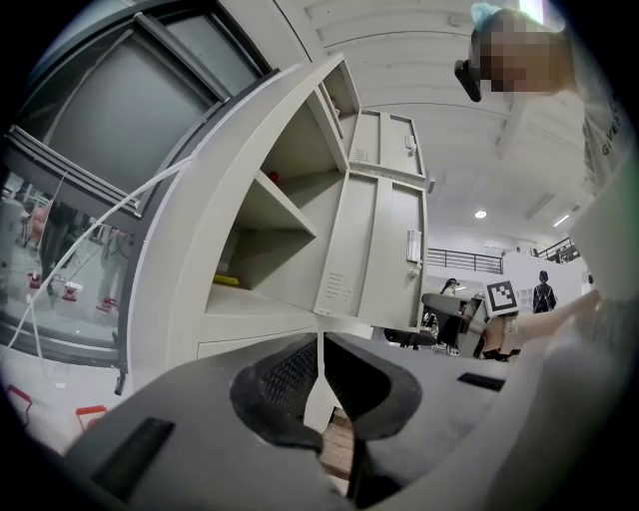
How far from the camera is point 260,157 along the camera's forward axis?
152 millimetres

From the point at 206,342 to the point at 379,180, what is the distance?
52.8cm

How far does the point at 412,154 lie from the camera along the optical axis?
454 millimetres

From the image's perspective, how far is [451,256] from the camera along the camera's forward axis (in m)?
5.69

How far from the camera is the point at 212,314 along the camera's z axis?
12.8cm

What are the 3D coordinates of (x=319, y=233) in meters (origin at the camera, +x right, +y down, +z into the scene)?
(-0.001, -0.064, 0.417)

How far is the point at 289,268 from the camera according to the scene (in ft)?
1.38

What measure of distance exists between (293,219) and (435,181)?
595.5 centimetres

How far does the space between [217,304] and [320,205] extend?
37.9 centimetres

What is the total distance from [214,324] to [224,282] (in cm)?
35.8

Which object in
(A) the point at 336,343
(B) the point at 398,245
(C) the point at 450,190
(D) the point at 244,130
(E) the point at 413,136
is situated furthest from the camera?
(C) the point at 450,190

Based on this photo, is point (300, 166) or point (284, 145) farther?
point (300, 166)

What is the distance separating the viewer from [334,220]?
0.41 metres

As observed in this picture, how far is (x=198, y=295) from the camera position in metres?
0.11

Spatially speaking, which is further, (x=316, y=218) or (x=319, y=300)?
(x=316, y=218)

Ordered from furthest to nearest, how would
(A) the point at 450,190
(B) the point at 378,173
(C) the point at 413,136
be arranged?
(A) the point at 450,190 → (C) the point at 413,136 → (B) the point at 378,173

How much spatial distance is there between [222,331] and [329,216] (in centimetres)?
37.1

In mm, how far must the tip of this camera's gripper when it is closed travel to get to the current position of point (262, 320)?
124

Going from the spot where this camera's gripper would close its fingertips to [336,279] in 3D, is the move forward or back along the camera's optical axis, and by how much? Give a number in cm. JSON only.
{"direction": "forward", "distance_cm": 25.5}

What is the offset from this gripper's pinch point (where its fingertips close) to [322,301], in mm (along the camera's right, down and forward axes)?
(-2, 57, 244)

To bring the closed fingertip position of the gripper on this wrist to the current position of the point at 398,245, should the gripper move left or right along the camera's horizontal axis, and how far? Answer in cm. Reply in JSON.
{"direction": "right", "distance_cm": 20.0}

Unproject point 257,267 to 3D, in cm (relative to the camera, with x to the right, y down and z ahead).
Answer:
(-20.5, 3.9, 46.8)

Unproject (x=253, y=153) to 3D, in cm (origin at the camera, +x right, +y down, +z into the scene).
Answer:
(-7.6, -11.6, 14.3)

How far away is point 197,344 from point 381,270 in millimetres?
372

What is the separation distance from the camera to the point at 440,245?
18.932 feet

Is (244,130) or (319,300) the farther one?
(319,300)

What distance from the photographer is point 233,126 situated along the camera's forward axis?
230mm
